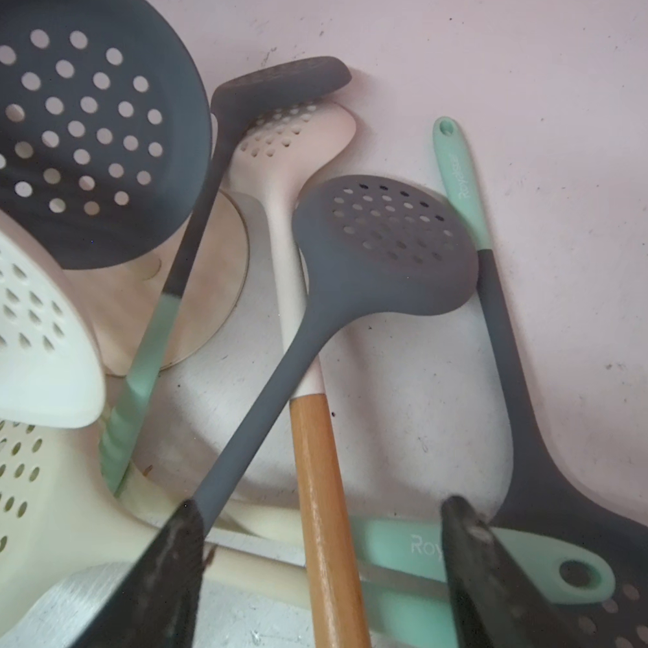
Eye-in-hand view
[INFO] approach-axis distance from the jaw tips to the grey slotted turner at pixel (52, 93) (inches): 4
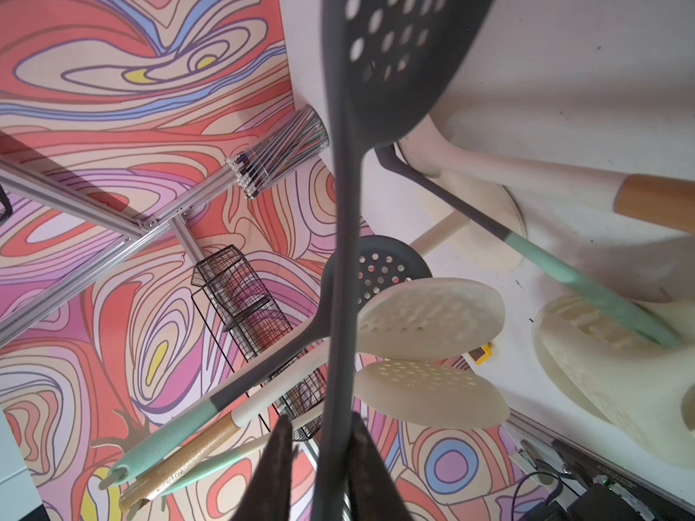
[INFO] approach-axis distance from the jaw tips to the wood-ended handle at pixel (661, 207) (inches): 2
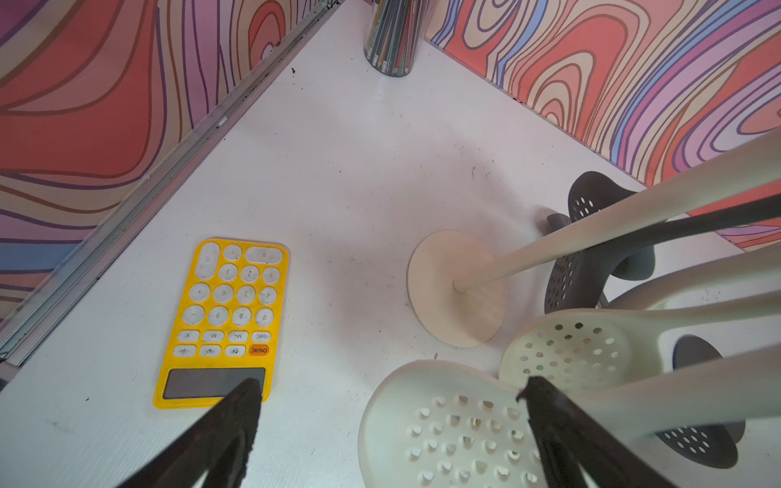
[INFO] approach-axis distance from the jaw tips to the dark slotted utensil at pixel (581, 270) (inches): 4
